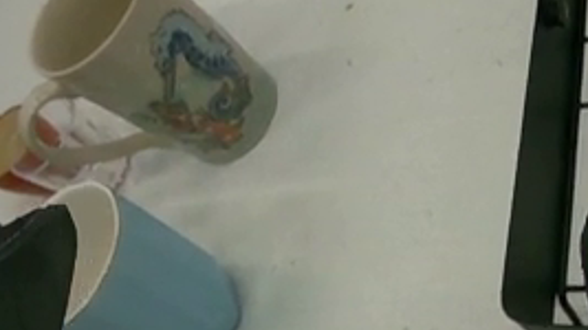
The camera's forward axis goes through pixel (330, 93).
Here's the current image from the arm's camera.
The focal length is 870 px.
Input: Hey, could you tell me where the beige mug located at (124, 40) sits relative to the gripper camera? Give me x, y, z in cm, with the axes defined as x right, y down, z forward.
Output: (-11.1, -2.8, 47.0)
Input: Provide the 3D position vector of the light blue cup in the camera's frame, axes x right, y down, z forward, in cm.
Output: (-9.0, 10.7, 43.8)
